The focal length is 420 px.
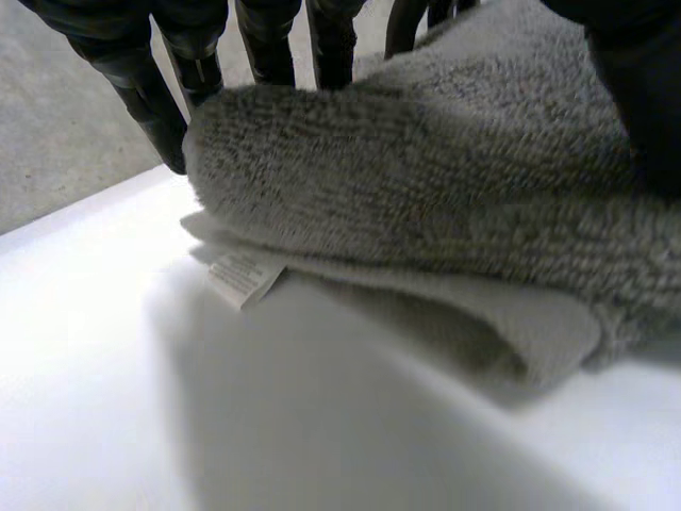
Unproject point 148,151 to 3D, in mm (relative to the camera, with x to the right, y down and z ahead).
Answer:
(-264, -147, 568)

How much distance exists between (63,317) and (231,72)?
0.435 metres

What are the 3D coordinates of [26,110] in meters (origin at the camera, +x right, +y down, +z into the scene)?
(-0.370, -0.175, 0.485)

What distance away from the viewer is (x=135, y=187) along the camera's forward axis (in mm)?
515

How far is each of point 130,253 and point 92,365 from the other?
13.0cm

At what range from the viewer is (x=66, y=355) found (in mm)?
275

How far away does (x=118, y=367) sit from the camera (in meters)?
0.254

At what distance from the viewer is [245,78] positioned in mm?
617

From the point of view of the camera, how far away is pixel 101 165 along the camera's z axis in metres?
0.542

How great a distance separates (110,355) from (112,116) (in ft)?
1.292

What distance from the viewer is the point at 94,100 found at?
52.0 centimetres

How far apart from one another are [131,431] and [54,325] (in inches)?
5.56

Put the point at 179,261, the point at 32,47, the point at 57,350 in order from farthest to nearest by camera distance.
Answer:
the point at 32,47 > the point at 179,261 > the point at 57,350

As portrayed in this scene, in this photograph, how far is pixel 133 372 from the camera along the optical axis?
24.8 cm

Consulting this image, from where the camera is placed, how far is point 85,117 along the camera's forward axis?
0.519 meters

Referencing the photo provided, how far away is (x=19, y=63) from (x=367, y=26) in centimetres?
50.7

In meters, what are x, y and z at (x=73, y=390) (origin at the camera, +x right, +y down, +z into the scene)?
(-0.160, 0.078, 0.248)

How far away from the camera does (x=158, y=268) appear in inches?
13.11

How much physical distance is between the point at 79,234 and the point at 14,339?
153mm

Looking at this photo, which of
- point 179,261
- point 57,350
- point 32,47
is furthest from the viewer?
point 32,47

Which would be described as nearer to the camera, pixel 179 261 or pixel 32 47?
pixel 179 261
